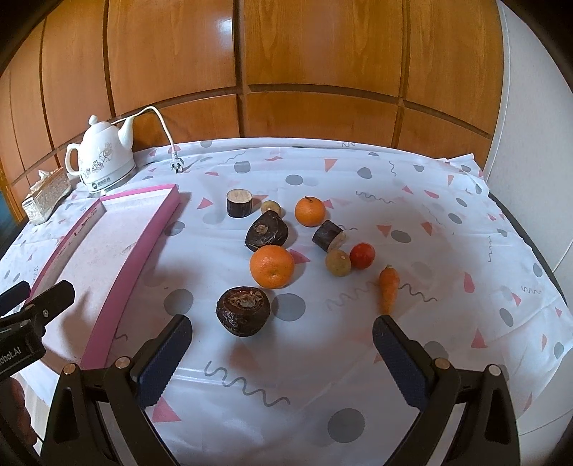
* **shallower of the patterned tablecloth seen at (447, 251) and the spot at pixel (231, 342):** The spot at pixel (231, 342).
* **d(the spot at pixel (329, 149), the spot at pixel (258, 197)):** 26 cm.
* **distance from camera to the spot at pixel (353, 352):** 16 cm.
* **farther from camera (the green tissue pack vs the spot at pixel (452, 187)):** Not visible.
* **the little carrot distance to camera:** 19 cm.
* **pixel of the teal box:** No teal box in view.
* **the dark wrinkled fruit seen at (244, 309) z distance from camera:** 17 cm.
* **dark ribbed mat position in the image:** Dark ribbed mat not visible.
